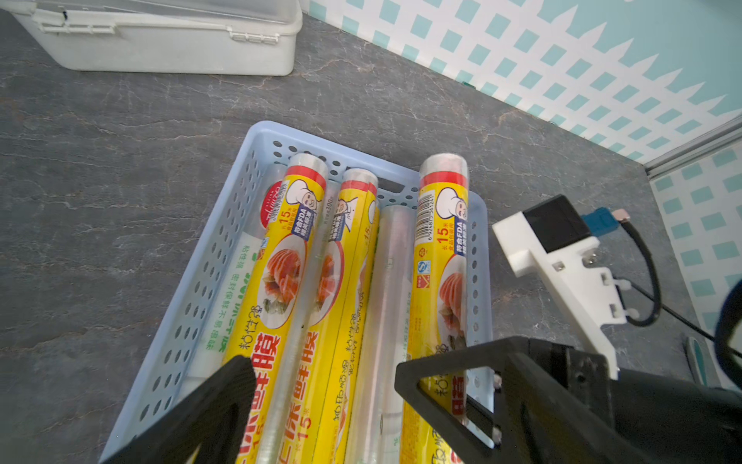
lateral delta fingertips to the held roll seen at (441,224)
2.0 inches to the right, roughly.
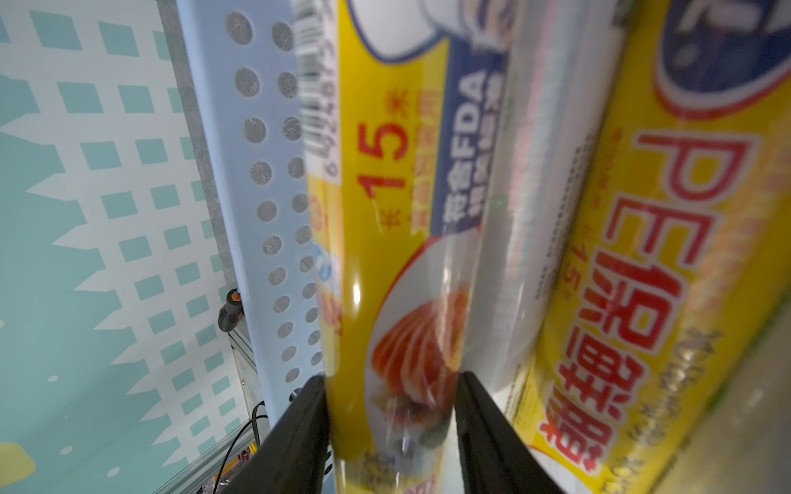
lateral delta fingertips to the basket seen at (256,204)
2.2 inches to the left, roughly.
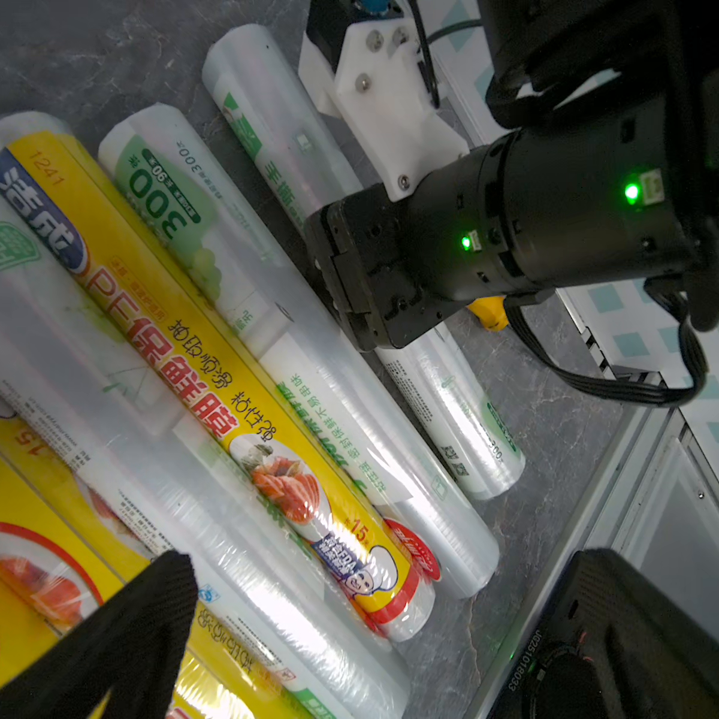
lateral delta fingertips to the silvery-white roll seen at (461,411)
2.0 inches to the right, roughly.
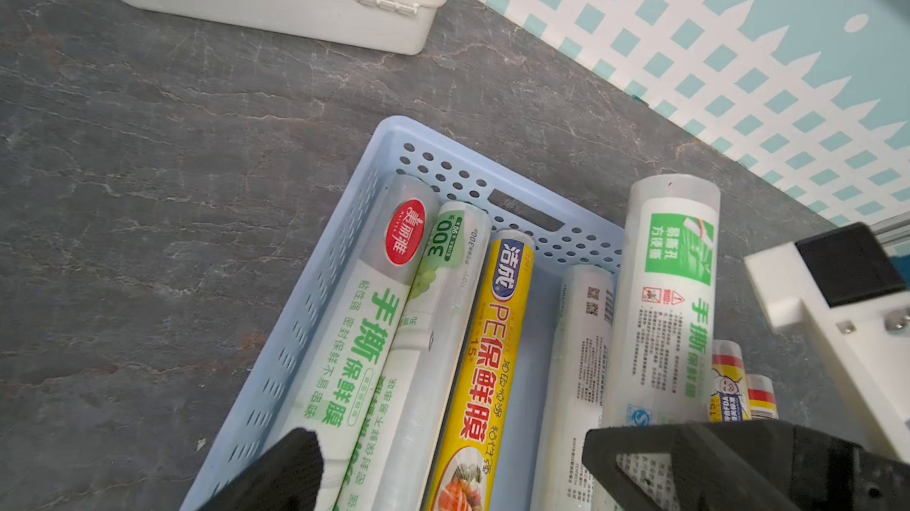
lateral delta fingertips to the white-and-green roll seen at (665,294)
3.3 inches to the right, roughly.
